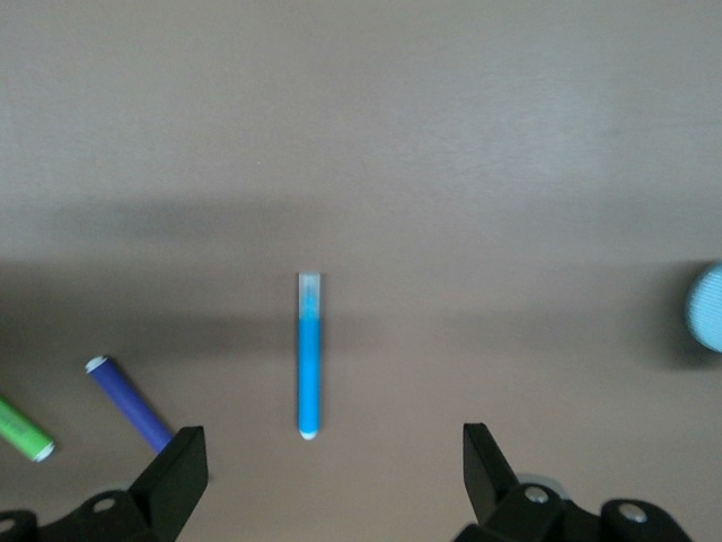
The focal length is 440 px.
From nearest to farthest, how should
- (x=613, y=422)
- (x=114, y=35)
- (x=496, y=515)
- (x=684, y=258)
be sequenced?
(x=496, y=515) → (x=114, y=35) → (x=684, y=258) → (x=613, y=422)

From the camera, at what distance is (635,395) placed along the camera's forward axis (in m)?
0.362

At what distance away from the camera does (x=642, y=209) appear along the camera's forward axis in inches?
12.97

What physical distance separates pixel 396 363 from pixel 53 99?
0.309 meters

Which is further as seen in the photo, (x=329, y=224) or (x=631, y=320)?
(x=631, y=320)

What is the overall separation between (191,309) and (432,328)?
18.6 centimetres

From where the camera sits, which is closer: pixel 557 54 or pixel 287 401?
pixel 557 54

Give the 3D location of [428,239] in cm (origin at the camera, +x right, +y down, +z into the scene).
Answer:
(4.8, -2.5, 32.7)

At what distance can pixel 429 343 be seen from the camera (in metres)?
0.345

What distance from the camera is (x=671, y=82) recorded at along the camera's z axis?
1.020ft

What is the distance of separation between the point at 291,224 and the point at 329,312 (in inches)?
2.87

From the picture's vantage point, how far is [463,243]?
1.079 ft

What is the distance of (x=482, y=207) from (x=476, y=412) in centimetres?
16.8

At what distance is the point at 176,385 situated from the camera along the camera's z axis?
34.3 cm

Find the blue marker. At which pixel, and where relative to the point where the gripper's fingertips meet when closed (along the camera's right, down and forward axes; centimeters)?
[308,361], offset (-3.1, 0.8, 16.8)

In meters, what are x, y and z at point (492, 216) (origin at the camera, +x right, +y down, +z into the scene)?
(0.096, -0.042, 0.326)

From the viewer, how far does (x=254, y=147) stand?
30.8 cm

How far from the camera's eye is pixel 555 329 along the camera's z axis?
0.347 metres
